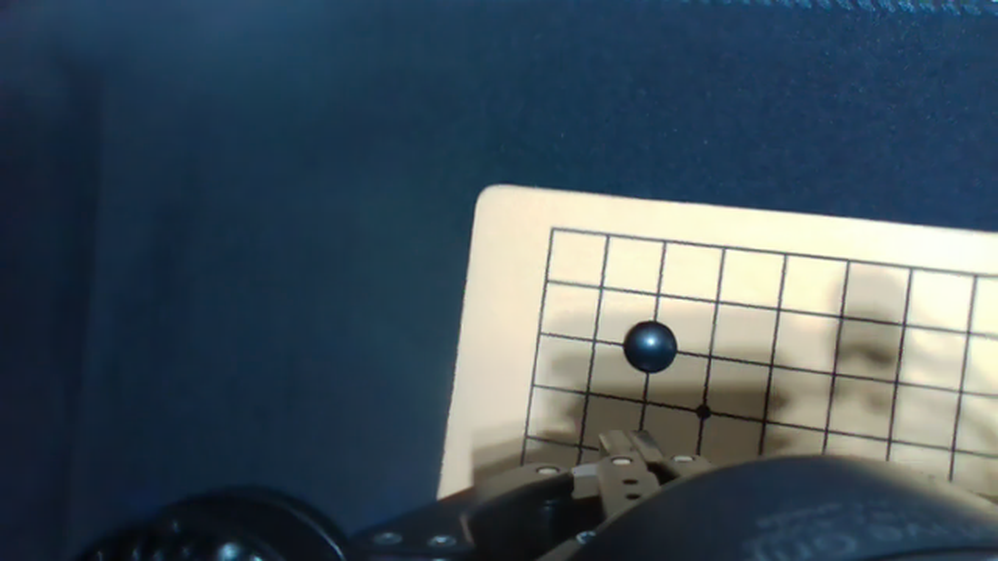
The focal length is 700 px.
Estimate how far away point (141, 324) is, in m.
0.328
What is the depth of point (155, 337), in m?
0.327
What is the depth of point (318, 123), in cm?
31.8
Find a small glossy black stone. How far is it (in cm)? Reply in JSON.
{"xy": [649, 342], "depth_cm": 28.9}
